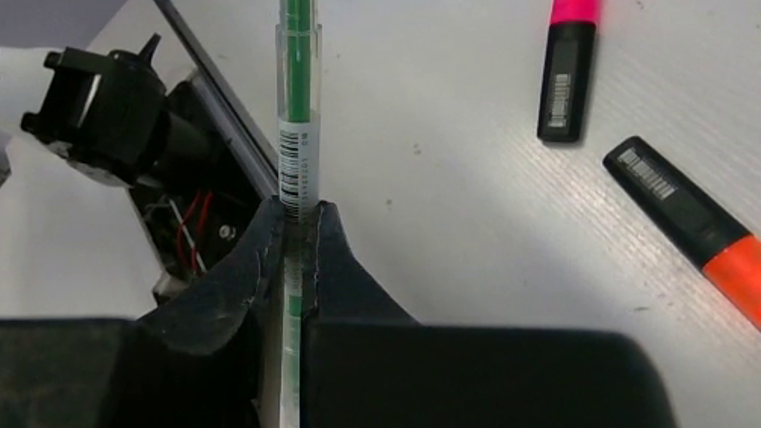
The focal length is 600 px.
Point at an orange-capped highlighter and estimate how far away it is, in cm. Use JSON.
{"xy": [752, 277], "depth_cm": 25.6}
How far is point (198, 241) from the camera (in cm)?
47.4
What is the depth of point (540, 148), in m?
0.350
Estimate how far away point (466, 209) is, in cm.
36.3
